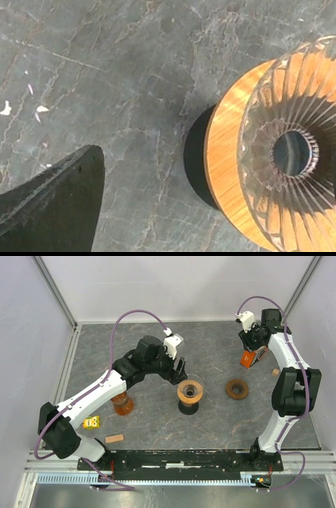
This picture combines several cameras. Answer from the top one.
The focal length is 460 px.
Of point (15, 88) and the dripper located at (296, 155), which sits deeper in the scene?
point (15, 88)
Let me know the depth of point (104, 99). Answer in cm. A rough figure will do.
36
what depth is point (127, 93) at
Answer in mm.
363
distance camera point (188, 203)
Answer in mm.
362
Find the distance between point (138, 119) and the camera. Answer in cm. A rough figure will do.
36
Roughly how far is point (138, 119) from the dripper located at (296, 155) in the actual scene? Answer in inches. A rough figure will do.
6
